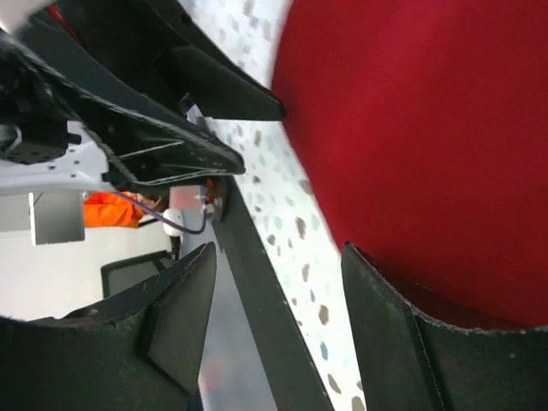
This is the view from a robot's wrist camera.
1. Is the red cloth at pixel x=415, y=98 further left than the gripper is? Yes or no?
No
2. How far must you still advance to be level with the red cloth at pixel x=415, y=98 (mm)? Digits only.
57
